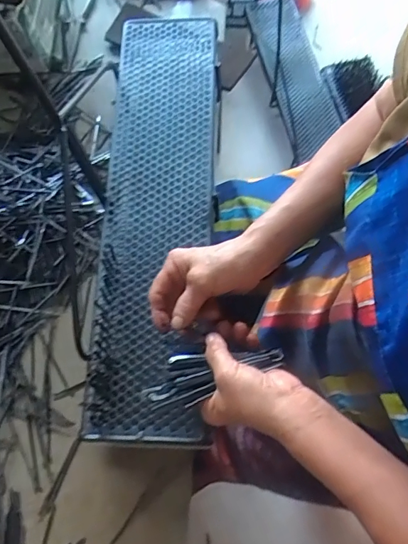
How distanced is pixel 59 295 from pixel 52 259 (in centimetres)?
5.3

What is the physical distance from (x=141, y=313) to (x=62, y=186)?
0.254m

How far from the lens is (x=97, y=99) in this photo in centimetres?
73.3

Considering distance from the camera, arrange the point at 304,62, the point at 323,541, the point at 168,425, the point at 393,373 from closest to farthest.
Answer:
the point at 393,373 < the point at 168,425 < the point at 323,541 < the point at 304,62

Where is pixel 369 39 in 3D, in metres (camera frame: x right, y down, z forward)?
(0.568, -0.800, 1.562)

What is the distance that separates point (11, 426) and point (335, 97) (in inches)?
44.20

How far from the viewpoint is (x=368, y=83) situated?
1254 mm

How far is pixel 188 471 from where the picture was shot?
578 mm

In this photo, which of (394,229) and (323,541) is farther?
(323,541)

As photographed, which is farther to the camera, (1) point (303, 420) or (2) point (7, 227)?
(2) point (7, 227)

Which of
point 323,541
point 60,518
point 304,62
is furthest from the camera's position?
point 304,62

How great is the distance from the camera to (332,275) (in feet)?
1.453

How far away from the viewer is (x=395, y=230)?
0.320 metres

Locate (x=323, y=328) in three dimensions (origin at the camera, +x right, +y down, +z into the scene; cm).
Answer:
(11.2, 5.3, 43.4)

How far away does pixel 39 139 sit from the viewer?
0.726 meters

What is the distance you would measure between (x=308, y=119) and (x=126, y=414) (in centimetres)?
97.5

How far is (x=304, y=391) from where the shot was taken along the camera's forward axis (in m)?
0.419

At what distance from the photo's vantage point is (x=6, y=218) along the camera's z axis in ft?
2.126

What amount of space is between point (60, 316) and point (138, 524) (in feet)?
0.940

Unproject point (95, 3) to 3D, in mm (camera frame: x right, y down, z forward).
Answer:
(-194, -479, 806)

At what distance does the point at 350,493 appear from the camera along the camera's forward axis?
37.6 centimetres

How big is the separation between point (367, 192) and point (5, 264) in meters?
0.498

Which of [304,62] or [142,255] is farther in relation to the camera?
[304,62]
